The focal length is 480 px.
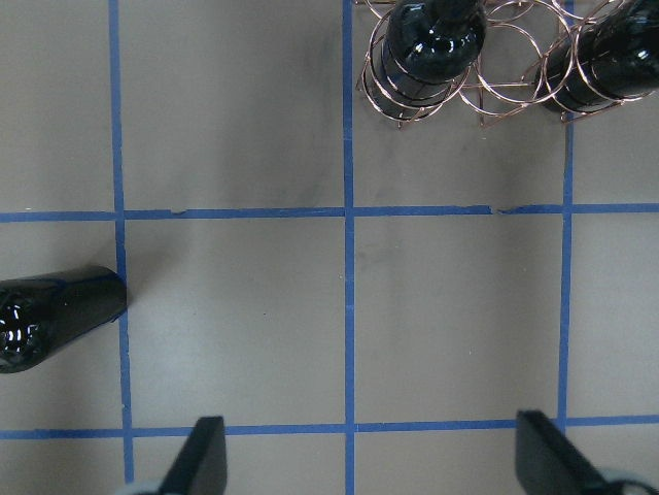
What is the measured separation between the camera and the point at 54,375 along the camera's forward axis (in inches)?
20.50

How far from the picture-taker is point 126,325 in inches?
20.43

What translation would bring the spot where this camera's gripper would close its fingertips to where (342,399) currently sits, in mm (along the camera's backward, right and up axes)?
(-372, -3, -113)

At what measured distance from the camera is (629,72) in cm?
35.6

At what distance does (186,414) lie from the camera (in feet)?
1.733

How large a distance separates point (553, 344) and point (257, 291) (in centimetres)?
33.5

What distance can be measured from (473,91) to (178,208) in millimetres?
340

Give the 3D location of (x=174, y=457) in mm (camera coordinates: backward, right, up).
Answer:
(-532, -180, -238)

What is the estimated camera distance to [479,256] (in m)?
0.524

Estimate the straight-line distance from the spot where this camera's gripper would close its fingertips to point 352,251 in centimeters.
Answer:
36.4

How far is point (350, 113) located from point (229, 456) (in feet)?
1.317

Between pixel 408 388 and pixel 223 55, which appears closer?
pixel 223 55

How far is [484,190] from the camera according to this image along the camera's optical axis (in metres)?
0.519

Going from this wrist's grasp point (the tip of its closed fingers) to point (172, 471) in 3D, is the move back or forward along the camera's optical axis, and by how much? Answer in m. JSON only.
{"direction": "back", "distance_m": 0.048}

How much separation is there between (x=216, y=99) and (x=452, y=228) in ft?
0.946

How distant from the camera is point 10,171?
1.651ft

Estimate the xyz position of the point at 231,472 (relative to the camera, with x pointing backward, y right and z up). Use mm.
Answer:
(-535, -117, -257)

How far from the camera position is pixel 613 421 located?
1.775 ft

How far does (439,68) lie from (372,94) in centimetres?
13.4

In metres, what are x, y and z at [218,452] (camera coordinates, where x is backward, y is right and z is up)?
(-0.136, -0.033, -0.059)

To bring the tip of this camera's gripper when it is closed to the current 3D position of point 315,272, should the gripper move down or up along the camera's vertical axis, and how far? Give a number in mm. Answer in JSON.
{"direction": "up", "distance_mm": 29}

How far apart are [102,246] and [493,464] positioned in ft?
1.636

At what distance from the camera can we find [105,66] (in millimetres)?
498
